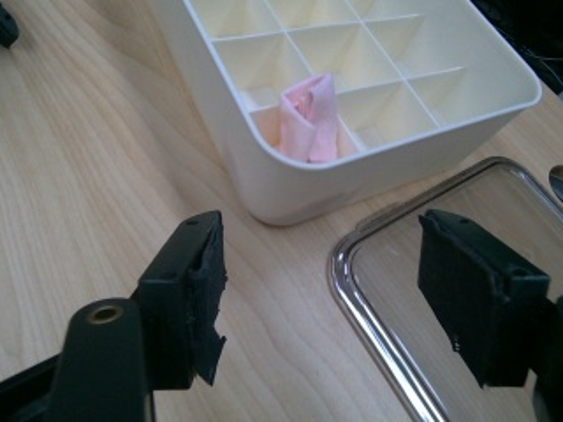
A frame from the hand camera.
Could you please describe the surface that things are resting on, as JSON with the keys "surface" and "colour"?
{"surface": "wood-grain tabletop", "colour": "light brown"}

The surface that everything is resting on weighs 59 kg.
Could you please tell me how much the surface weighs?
The surface weighs 59 kg.

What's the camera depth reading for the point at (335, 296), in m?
about 0.226m

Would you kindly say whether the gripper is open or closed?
The gripper is open.

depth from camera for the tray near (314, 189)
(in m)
about 0.195m

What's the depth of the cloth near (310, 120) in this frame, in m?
about 0.208m

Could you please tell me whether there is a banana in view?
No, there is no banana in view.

